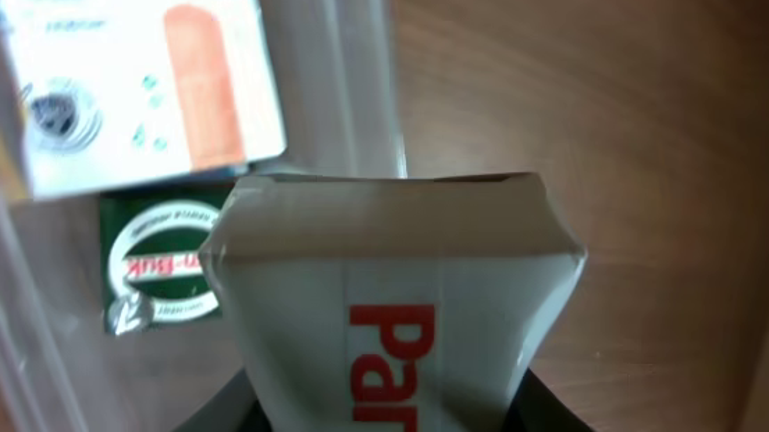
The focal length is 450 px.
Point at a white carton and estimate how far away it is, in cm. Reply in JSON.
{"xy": [127, 57], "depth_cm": 13.5}
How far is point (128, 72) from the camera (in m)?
0.136
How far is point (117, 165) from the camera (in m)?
0.140
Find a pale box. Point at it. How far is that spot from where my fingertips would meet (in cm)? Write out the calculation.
Where the fingertips would meet: at (385, 342), depth ≈ 9.5 cm
Pale box: at (390, 295), depth ≈ 5.7 cm
Ahead = object depth − fingertip depth = 5.7 − 9.5 = -3.8 cm
Right of the fingertips ≈ 0.1 cm
Down from the fingertips ≈ -2.0 cm
Straight-line distance = √(ahead² + right² + down²) = √((-3.8)² + 0.1² + (-2.0)²) = 4.3 cm
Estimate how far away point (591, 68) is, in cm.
36.2
